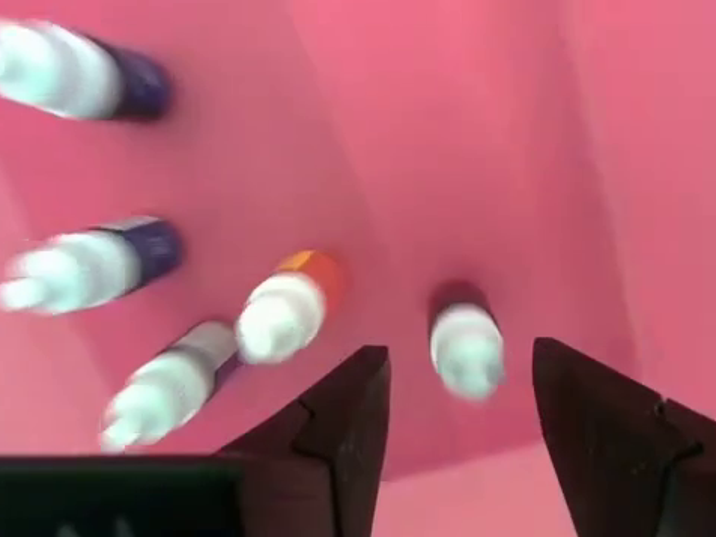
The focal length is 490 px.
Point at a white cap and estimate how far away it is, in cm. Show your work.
Location: (465, 336)
Endpoints: (467, 304), (467, 397)
Apparent size = 397 - 304 = 93 px
True size ≈ 2.4 cm
Depth = focal length · true size / apparent size = 490 · 2.4 / 93 = 12.6 cm
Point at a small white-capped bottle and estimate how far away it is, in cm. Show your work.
Location: (91, 265)
Endpoints: (78, 232), (96, 304)
Apparent size = √((96 - 78)² + (304 - 232)²) = 74 px
True size ≈ 1.7 cm
Depth = focal length · true size / apparent size = 490 · 1.7 / 74 = 11.3 cm
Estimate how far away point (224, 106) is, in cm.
13.8
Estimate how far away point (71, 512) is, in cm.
3.5
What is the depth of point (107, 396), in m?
0.160
